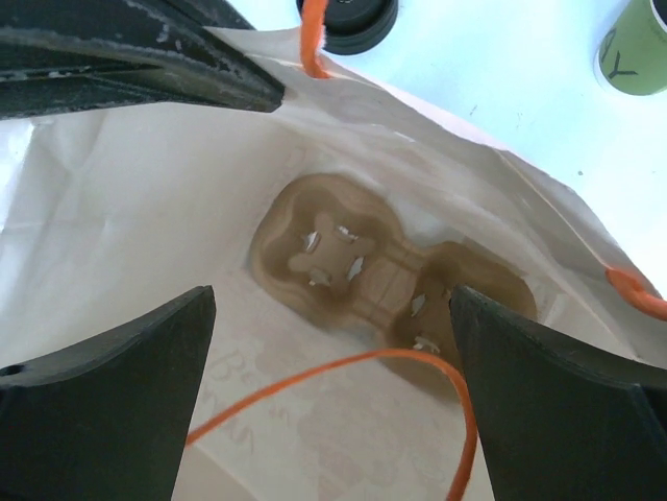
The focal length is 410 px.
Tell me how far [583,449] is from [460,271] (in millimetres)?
273

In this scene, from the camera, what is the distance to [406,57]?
0.369m

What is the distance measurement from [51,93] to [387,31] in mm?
334

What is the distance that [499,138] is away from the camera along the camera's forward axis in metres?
0.353

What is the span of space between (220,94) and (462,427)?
33.2 centimetres

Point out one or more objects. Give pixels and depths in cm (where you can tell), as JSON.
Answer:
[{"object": "bag", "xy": [125, 209]}, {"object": "brown two-hole carrier", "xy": [386, 273], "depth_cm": 34.9}, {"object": "orange handle", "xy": [313, 42]}]

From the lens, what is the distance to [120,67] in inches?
3.72

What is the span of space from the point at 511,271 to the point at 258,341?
227mm

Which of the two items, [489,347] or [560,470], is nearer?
[560,470]

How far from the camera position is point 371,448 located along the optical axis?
1.144ft

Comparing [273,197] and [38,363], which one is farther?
[273,197]

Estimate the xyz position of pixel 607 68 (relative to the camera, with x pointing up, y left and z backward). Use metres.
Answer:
(0.142, -0.219, -0.323)

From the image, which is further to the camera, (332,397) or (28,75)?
(332,397)

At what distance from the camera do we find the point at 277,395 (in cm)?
36.3

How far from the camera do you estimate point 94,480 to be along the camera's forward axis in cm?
7.8

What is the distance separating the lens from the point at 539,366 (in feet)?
0.287

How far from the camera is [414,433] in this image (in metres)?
0.345

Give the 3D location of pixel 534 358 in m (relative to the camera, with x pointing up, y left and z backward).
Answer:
(-0.025, -0.045, -0.090)
